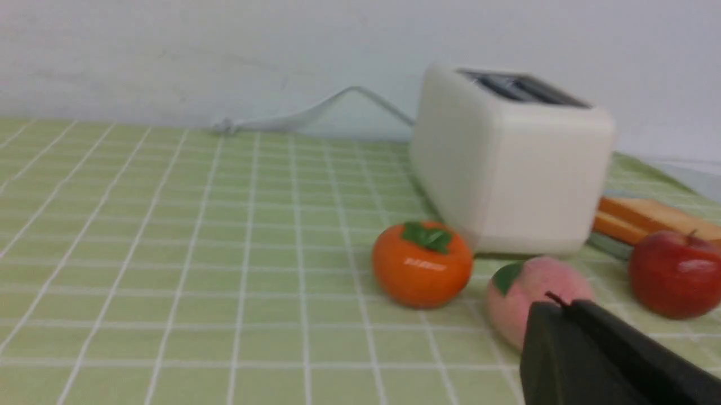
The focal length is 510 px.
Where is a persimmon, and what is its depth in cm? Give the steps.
Location: (421, 252)
Opposite edges: (373, 264), (472, 264)
Apparent span = 472 - 373 = 99 px
True span ≈ 7.9 cm
Distance from the camera = focal length × true span / apparent span = 510 × 7.9 / 99 = 40.7 cm
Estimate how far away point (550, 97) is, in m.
0.53
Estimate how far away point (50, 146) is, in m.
0.60
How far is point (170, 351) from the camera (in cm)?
34.0
